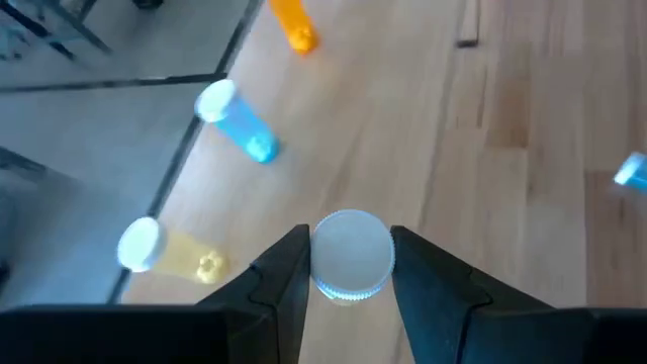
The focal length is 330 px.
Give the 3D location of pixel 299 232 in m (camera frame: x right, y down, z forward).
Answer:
(-0.008, 0.014, 0.097)

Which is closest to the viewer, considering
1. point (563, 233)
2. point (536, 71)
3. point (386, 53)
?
point (386, 53)

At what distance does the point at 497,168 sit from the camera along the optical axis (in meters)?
0.32

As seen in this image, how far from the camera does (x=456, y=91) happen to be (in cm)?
37.7

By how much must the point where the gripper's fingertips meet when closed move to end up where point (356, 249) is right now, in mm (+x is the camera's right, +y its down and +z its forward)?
(-1, -1, -16)

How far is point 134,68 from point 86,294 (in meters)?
1.63

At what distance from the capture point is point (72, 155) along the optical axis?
2.19m

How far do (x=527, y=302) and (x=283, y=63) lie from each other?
0.27 meters

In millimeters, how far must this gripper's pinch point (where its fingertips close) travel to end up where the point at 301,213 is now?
104

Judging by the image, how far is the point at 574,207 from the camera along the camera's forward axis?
0.28 meters

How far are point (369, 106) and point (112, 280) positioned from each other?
177.3 centimetres

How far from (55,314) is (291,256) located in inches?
2.00

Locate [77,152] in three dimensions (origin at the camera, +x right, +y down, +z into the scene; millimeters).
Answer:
(-1671, -219, 2178)

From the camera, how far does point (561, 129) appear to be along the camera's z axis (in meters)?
0.32

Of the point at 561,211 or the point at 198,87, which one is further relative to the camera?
the point at 198,87

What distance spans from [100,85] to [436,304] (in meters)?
3.07

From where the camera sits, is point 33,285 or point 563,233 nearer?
point 563,233

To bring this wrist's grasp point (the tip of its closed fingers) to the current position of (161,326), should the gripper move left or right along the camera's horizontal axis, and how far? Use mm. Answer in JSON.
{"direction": "left", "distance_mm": 27}

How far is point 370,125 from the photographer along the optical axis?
0.22m

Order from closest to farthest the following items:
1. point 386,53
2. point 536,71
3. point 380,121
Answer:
point 380,121
point 386,53
point 536,71

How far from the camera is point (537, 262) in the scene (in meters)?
0.27

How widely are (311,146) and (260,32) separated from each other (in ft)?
0.52

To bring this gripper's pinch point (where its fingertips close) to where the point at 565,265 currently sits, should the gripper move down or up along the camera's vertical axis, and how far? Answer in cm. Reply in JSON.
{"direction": "down", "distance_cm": 4.7}

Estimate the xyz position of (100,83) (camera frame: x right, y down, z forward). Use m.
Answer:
(-1.731, -0.779, 2.489)

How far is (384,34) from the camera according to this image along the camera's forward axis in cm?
25.1

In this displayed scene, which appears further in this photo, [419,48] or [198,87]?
[198,87]

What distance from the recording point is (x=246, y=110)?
20.5 cm
